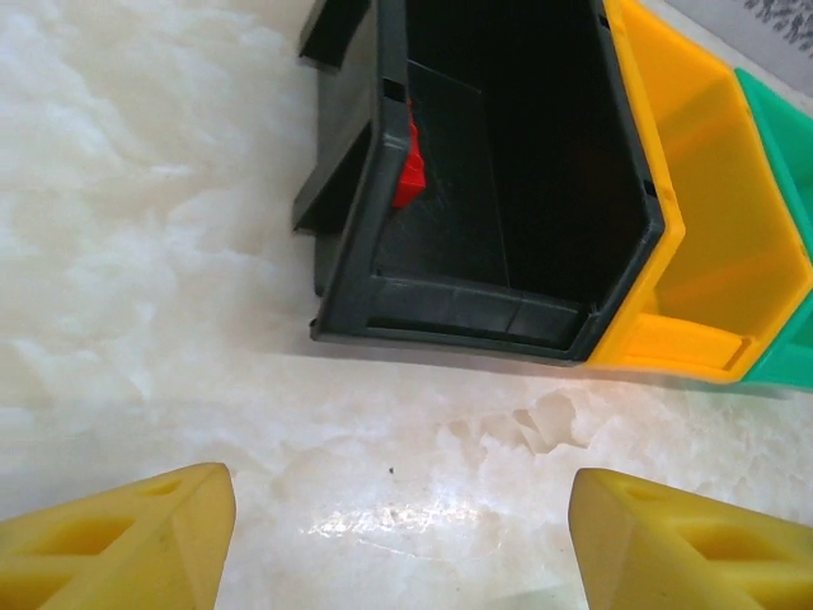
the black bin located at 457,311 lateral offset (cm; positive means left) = -1.9
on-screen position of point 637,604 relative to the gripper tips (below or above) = below
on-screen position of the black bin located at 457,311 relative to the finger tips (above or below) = above
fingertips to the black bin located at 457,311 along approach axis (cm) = 8.7
